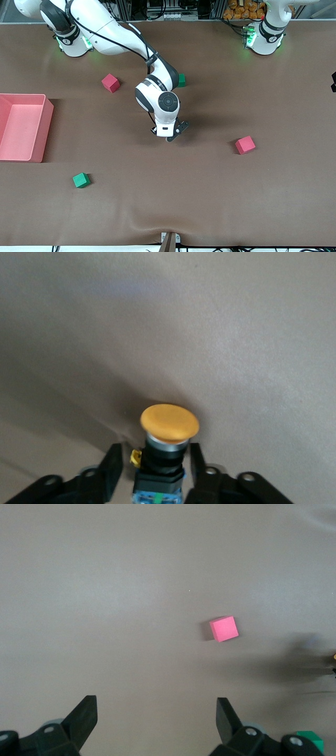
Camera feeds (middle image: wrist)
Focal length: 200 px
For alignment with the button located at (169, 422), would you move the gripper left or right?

right

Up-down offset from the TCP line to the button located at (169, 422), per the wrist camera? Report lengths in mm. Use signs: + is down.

-35

